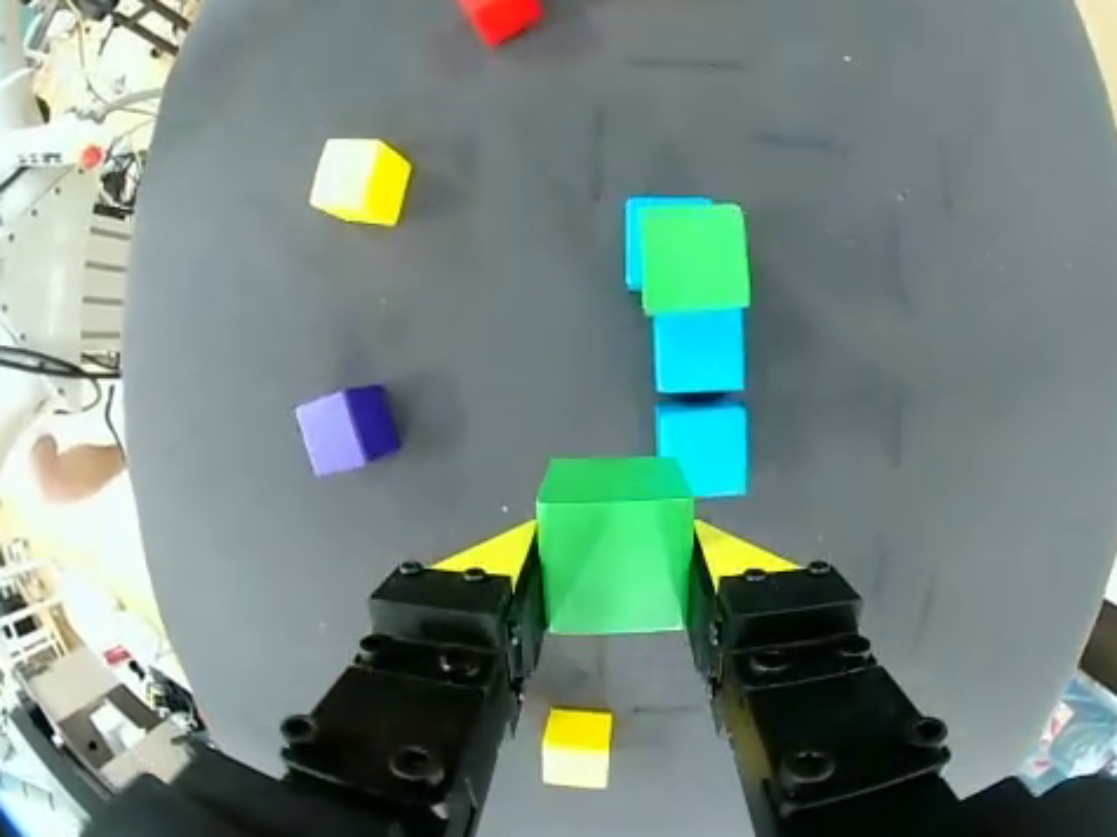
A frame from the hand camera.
Operator: A rangefinder aimed at the blue cube @ (704, 436) accidentally measured the green cube @ (610, 516) instead. Is the resulting reading for the blue cube @ (704, 436) too low or too high?
Robot: too low
Operator: In a camera frame with z pointing forward, is the z-offset from the green cube @ (610, 516) to the blue cube @ (704, 436) positive or negative?
Robot: positive
